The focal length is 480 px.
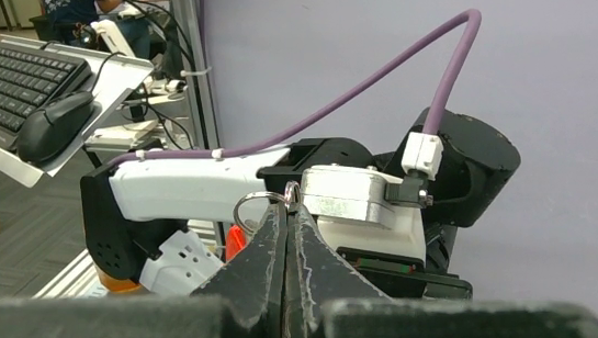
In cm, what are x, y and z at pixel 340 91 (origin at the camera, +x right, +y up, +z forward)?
(5.9, 10.9, 66.9)

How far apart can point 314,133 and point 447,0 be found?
0.26 meters

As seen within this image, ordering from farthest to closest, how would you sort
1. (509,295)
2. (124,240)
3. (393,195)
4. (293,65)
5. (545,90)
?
(509,295)
(293,65)
(545,90)
(124,240)
(393,195)

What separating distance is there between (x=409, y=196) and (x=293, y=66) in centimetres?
47.1

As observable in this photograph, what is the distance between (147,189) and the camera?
423 millimetres

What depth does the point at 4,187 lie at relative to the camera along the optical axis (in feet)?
9.46

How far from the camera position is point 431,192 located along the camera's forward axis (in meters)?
0.30

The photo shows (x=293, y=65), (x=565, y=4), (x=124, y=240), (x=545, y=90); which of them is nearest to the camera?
(x=124, y=240)

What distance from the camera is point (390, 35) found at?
2.013 feet

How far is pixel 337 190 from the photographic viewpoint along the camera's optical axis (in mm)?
233

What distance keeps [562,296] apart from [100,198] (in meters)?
0.66

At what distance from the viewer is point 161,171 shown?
0.41 m

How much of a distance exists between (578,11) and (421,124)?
1.255ft

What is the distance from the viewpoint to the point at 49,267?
214.4cm

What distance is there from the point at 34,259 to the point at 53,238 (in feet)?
0.52

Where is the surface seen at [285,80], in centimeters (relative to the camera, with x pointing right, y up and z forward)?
(-1.9, 12.9, 68.7)

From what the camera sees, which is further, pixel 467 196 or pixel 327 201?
pixel 467 196

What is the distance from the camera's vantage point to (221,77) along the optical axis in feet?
2.35

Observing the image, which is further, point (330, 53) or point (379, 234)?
point (330, 53)

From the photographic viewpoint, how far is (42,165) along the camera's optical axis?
50.3 centimetres

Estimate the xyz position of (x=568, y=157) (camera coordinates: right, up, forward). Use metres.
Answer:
(0.351, 0.015, 0.618)

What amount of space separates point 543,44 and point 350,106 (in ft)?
0.83

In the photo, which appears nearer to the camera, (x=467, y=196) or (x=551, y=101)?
(x=467, y=196)
